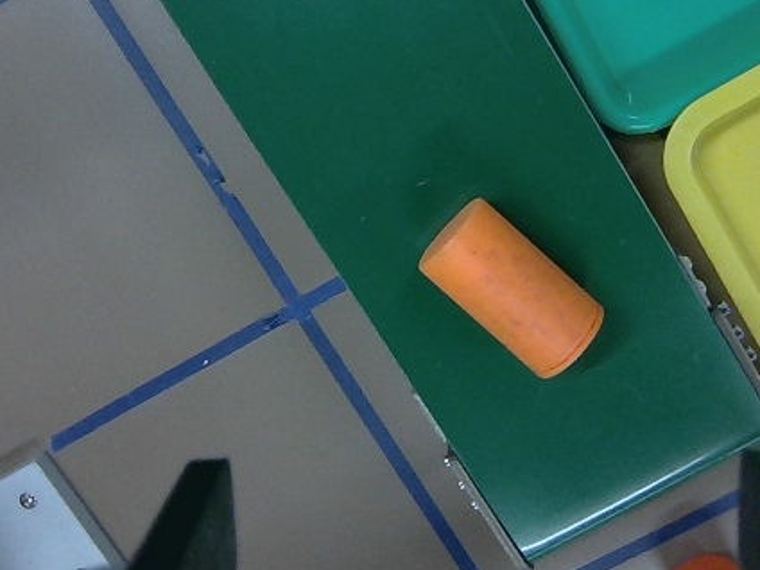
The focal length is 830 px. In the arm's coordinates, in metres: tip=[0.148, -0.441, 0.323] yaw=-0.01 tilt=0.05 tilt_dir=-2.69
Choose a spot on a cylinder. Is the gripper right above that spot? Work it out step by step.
Cylinder: at (481, 262)
Spot straight below the gripper: (469, 239)
Offset right in the picture ≈ 0.005 m
Offset up in the picture ≈ -0.011 m
Picture right, in the arm's axes = (cos(yaw), sin(yaw)) = (cos(-0.01), sin(-0.01)) = (1.000, -0.010)
Picture up, in the arm's axes = (-sin(yaw), cos(yaw)) = (0.010, 1.000)
Move = offset right × picture right + offset up × picture up = 0.005 × (1.000, -0.010) + (-0.011) × (0.010, 1.000) = (0.005, -0.011) m
Goal = tip + move = (0.148, -0.441) + (0.005, -0.011) = (0.153, -0.452) m
Length of the move = √(0.005² + (-0.011)²) = 0.012 m
Lined up (within 0.02 m)? 0.012 < 0.02, so yes
